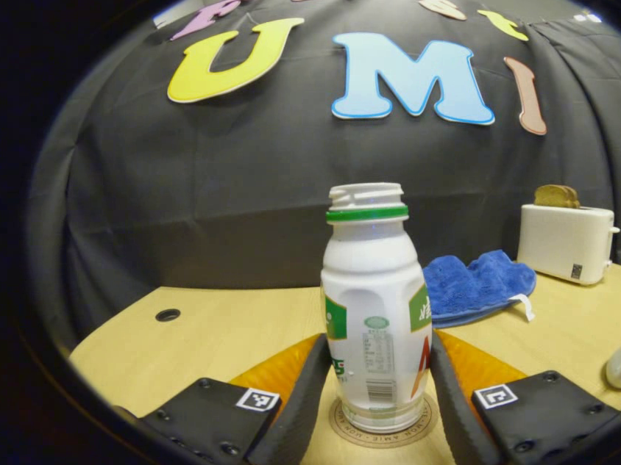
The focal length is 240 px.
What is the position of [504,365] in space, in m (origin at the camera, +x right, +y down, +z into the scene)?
(0.082, 0.073, 0.063)

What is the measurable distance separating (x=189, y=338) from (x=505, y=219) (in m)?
0.702

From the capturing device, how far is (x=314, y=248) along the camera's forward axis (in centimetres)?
46.8

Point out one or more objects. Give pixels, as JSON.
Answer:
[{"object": "coaster", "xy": [384, 441]}, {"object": "water bottle", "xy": [372, 309]}]

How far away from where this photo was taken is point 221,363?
0.809 feet

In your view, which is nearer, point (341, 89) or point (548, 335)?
point (548, 335)

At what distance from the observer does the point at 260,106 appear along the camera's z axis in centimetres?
43.9

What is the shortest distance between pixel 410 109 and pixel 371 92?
3.75 inches

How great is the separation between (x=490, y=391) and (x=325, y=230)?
419 millimetres

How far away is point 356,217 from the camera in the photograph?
93mm

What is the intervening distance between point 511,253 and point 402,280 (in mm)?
564

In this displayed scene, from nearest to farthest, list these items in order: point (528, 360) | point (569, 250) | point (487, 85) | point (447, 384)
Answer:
point (447, 384) < point (528, 360) < point (569, 250) < point (487, 85)

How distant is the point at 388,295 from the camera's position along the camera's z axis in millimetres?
88

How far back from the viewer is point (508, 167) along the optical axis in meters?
0.388

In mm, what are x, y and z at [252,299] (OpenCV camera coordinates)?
(-124, 150, 451)

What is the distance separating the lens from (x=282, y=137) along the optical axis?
44.2cm

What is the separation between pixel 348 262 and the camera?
94mm

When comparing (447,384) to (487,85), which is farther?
(487,85)
